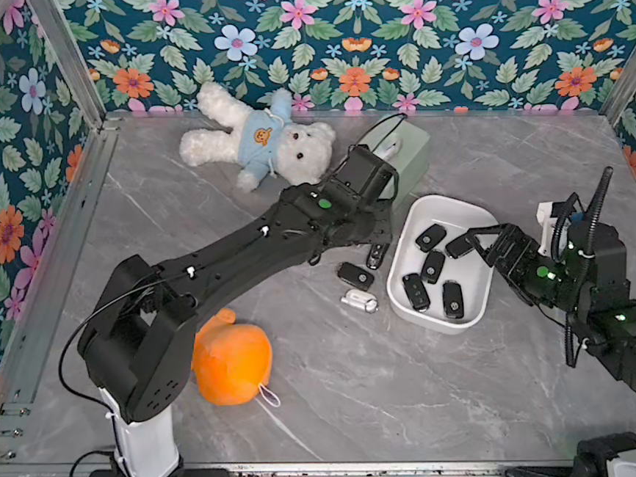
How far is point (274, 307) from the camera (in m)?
0.935
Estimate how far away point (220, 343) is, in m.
0.804
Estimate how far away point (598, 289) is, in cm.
63.5
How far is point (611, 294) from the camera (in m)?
0.640
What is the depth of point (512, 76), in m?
1.193
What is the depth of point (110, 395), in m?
0.484
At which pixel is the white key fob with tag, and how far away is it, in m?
(355, 298), 0.937 m
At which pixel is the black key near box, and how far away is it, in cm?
(417, 288), 94.1 cm
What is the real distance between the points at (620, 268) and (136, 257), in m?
0.539
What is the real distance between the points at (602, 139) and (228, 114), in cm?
81.3
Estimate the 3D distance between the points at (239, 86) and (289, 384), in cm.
64.4
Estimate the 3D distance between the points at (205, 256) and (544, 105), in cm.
97.3
